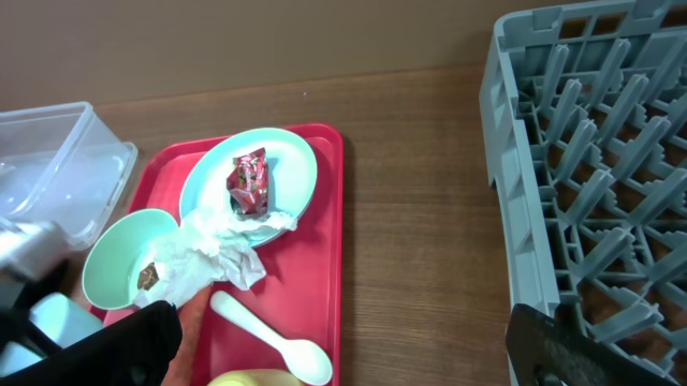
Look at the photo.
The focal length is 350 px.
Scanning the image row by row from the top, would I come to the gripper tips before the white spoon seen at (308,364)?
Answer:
Yes.
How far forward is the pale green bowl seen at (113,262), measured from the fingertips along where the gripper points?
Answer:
10.5 inches.
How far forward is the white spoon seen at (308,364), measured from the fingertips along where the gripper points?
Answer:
5.9 inches.
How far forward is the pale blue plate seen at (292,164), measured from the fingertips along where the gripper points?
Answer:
14.0 inches.
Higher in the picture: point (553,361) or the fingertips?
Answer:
The fingertips.
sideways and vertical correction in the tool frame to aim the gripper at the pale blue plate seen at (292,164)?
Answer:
Left 2.5 inches; down 3.3 inches.
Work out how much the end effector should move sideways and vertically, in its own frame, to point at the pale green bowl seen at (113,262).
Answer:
Left 10.7 inches; down 6.9 inches.
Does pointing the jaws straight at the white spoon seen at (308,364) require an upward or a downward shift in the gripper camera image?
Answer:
Down.
